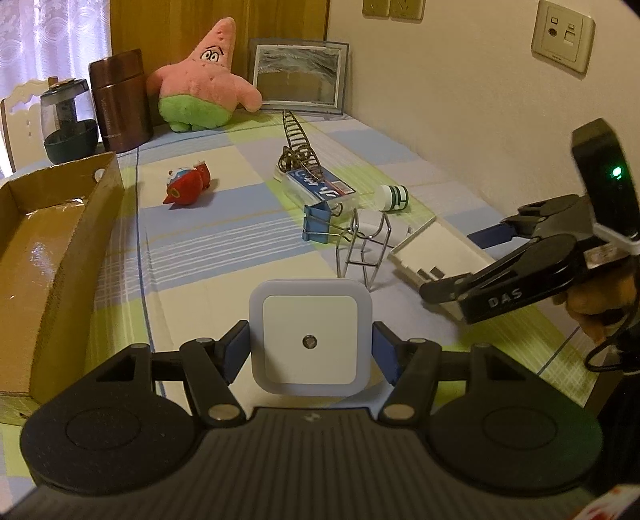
measured distance the surface at (x=275, y=333) to the white square night light at (x=310, y=320): 0.7 in
further back: the surface at (x=426, y=347) or the white square night light at (x=310, y=320): the white square night light at (x=310, y=320)
distance camera to the surface at (x=306, y=176): 13.5 in
3D distance between the surface at (x=306, y=176) and the surface at (x=467, y=89): 11.5 in
the surface at (x=275, y=333) or the surface at (x=541, y=327) farther away: the surface at (x=541, y=327)
foreground pick, the surface at (x=467, y=89) vs the surface at (x=89, y=301): the surface at (x=89, y=301)
